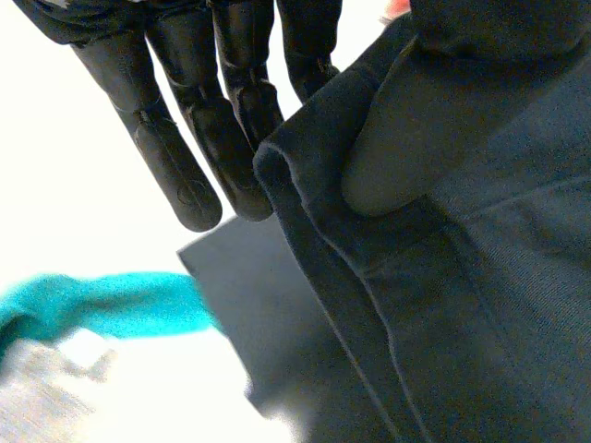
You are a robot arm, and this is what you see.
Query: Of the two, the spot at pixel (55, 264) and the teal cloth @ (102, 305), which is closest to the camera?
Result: The teal cloth @ (102, 305)
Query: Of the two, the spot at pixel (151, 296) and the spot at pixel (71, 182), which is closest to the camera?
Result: The spot at pixel (151, 296)
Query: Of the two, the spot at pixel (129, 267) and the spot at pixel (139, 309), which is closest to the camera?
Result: The spot at pixel (139, 309)
